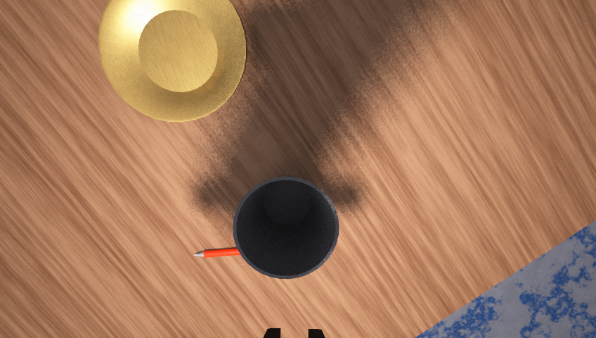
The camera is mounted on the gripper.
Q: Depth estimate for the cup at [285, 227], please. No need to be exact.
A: Approx. 33 cm.
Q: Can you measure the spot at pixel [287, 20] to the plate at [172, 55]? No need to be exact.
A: Approx. 14 cm.
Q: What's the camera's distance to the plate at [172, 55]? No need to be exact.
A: Approx. 31 cm.
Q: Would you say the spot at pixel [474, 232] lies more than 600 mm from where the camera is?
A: No.
